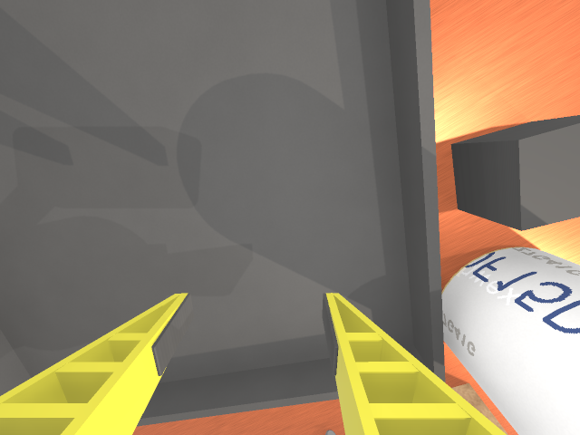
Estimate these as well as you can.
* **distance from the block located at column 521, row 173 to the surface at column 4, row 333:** 11.0 in
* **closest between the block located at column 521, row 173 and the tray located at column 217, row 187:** the block
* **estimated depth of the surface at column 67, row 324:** 5.6 in
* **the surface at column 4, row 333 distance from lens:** 5.7 in
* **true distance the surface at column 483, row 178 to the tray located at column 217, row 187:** 4.7 in
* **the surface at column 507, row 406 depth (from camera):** 3.5 in
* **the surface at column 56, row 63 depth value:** 4.1 in
